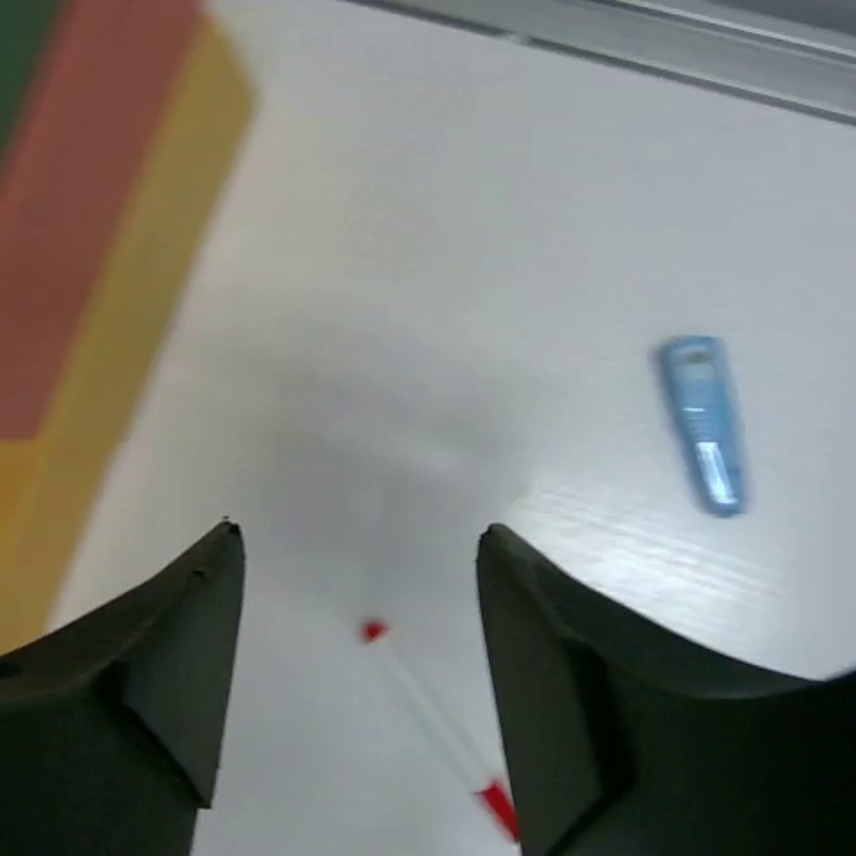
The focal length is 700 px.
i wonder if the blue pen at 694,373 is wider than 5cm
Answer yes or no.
no
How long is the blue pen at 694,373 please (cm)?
8.4cm
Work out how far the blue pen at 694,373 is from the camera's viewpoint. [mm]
324mm
